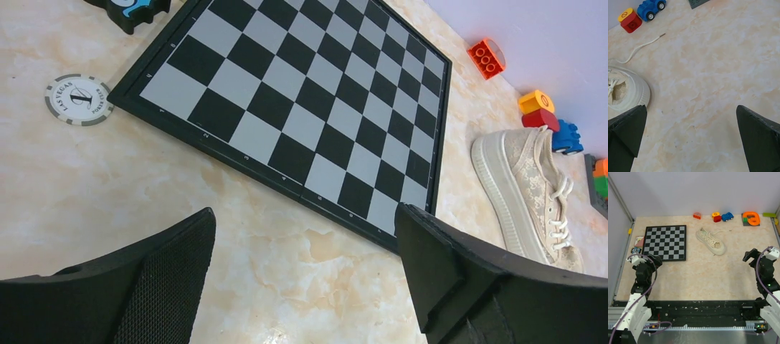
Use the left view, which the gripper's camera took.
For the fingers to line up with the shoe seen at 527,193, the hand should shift 28.4 cm to the right.
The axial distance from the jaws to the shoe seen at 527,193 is 15.5 cm.
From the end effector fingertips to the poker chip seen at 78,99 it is 19.1 cm.
